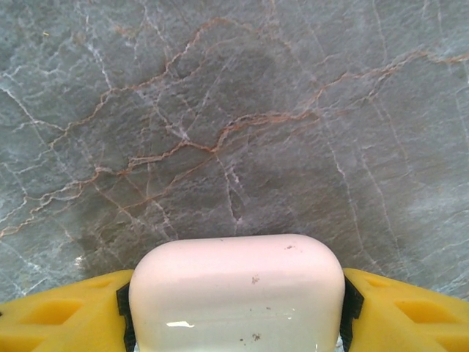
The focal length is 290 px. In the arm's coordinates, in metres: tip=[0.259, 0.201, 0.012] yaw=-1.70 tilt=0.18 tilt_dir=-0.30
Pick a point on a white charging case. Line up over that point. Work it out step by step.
White charging case: at (266, 293)
Where the gripper would land: (238, 281)
Offset right in the picture ~ 0.006 m
Offset up in the picture ~ 0.010 m, after correcting for the viewing angle (in raw pixels, the point is below the landing spot)
Picture right, in the arm's axes = (cos(yaw), sin(yaw)) = (cos(-1.70), sin(-1.70)) = (-0.129, -0.992)
Picture up, in the arm's axes = (-sin(yaw), cos(yaw)) = (0.992, -0.129)
Move = offset right * picture right + offset up * picture up = 0.006 * (-0.129, -0.992) + 0.010 * (0.992, -0.129) = (0.009, -0.007) m
Goal = tip + move = (0.259, 0.201) + (0.009, -0.007) = (0.268, 0.194) m
Length of the move = sqrt(0.009**2 + (-0.007)**2) = 0.011 m
Lined up before moving (within 0.02 m)? 0.011 < 0.02, so yes
